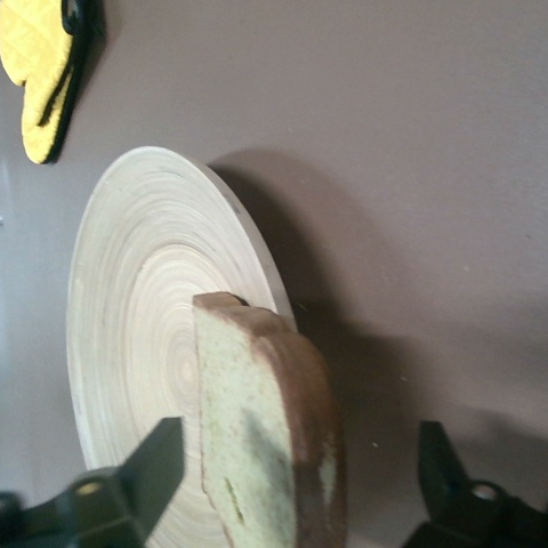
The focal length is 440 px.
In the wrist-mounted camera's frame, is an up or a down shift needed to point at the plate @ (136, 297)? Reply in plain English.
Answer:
In the picture, up.
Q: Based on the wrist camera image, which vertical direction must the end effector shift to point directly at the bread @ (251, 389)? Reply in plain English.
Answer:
Up, in the camera frame.
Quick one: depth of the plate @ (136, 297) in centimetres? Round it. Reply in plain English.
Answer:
35 centimeters or so.
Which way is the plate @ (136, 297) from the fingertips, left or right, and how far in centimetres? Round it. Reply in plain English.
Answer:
Just about 14 centimeters to the left.
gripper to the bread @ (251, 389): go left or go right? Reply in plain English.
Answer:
Left, that's it.
